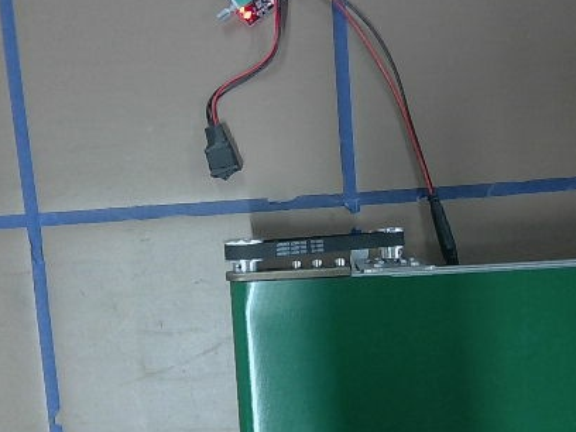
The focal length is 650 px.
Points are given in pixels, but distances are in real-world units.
[request] Can you estimate how far pixel (36, 353) is from pixel (6, 140)?
[reply] 162mm
[request] depth of pixel (6, 140)
[reply] 496mm
[request] Estimate how far from the lens pixel (475, 195) is.
[reply] 490mm
[request] Taking depth into account, what's the distance between pixel (160, 4) and pixel (475, 195)?
[reply] 269mm
[request] Under 300mm from the camera, pixel (160, 4)? True or false?
[reply] false
[request] Need depth of pixel (364, 86) from the camera.
[reply] 488mm
[request] In the actual world, pixel (462, 13) is how far from pixel (273, 134)?
[reply] 163mm
[request] Estimate the distance between the camera and pixel (36, 353).
[reply] 503mm
